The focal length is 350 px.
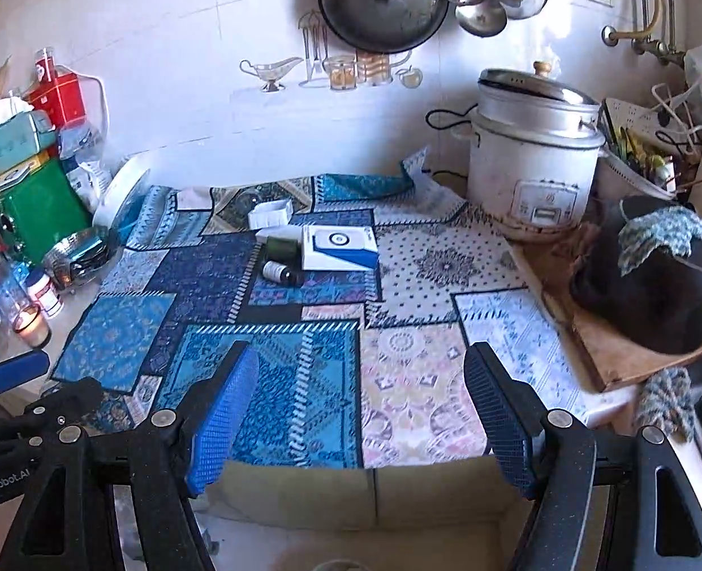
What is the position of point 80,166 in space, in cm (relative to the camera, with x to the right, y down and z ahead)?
(-56.3, -23.1, 52.7)

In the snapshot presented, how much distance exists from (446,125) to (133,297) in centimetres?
69.3

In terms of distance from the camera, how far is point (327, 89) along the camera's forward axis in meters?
0.611

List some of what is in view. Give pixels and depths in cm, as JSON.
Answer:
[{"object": "black pot", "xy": [657, 276], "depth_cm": 29.2}, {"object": "blue-and-white box", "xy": [339, 247], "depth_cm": 51.9}, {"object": "rice cooker", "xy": [532, 163], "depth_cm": 45.0}]

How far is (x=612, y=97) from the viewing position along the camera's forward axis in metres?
0.556

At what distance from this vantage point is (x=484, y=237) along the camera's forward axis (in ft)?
1.903

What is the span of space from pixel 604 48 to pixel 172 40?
3.117ft

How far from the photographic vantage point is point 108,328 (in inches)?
18.52

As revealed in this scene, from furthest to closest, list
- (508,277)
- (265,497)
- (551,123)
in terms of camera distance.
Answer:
1. (265,497)
2. (508,277)
3. (551,123)

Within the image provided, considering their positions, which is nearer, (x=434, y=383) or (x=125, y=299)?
(x=434, y=383)

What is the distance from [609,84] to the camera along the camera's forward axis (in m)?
0.537

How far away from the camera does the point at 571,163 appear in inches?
16.92

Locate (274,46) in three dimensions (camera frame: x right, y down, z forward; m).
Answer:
(-0.154, -0.461, 0.551)

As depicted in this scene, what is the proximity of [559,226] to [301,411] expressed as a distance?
0.485 metres

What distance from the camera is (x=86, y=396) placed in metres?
0.137

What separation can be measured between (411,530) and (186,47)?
131.4 cm

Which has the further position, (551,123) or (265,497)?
(265,497)

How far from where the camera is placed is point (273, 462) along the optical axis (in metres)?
0.340
